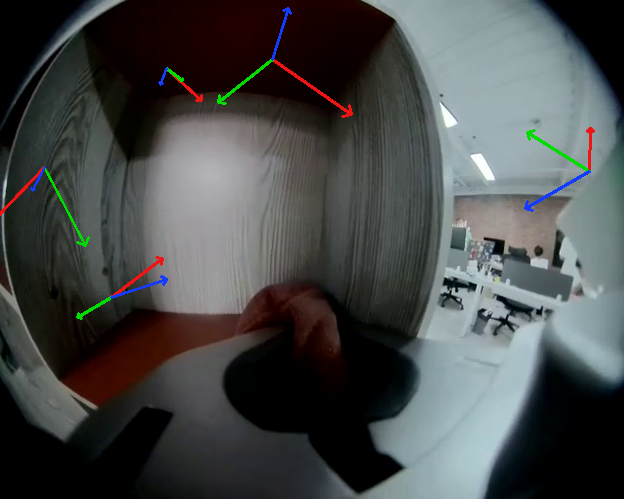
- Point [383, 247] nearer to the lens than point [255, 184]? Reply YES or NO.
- YES
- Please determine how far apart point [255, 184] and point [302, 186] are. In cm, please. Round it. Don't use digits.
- five centimetres
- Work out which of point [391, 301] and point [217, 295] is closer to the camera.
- point [391, 301]
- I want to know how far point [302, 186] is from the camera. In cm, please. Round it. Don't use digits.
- sixteen centimetres
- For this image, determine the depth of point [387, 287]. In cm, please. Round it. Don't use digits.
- eight centimetres
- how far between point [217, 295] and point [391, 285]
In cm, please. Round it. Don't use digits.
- seventeen centimetres
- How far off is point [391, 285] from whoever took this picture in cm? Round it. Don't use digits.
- eight centimetres
